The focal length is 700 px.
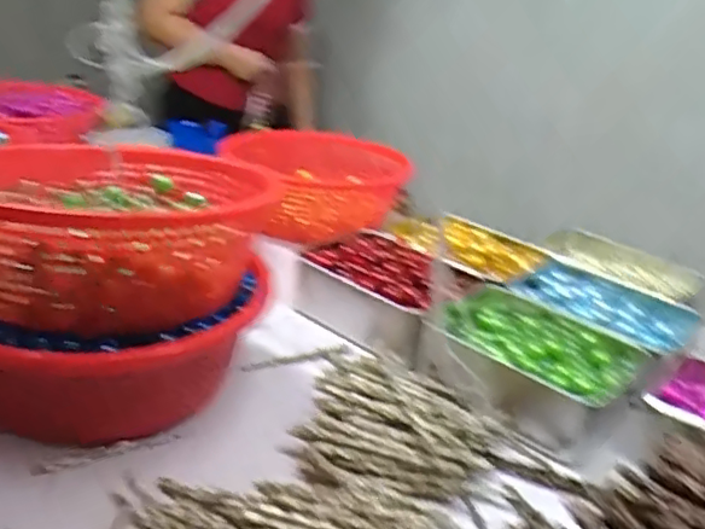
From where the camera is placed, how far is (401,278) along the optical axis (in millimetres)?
952

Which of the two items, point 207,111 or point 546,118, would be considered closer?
point 207,111

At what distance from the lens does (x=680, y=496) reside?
493 mm

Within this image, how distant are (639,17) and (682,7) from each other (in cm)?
11.1

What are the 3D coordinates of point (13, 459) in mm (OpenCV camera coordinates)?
(-319, 184, 659)

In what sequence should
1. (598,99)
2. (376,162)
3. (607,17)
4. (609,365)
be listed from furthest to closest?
(598,99) > (607,17) > (376,162) > (609,365)

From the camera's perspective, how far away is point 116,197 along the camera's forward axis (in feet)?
2.856

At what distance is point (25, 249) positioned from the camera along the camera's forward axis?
59.7 cm

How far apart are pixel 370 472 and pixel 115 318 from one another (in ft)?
0.937

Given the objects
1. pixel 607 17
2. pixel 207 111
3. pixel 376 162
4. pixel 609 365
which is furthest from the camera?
pixel 607 17

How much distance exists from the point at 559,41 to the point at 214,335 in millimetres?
1760

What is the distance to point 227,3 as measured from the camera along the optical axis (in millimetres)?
1578

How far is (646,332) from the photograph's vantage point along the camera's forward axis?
914mm

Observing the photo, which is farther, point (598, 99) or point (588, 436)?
point (598, 99)

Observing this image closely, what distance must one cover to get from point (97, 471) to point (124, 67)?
0.377 metres

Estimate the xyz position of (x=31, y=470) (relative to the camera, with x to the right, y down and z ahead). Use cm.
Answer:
(-30.0, 19.3, 65.5)

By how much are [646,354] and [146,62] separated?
26.03 inches

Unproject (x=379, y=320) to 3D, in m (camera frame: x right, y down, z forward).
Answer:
(0.035, 0.073, 0.918)

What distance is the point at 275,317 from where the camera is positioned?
969 millimetres

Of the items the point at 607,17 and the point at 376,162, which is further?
the point at 607,17

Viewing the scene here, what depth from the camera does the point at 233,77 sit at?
5.412 feet

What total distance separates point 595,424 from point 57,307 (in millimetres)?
557

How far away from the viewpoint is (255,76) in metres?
1.667
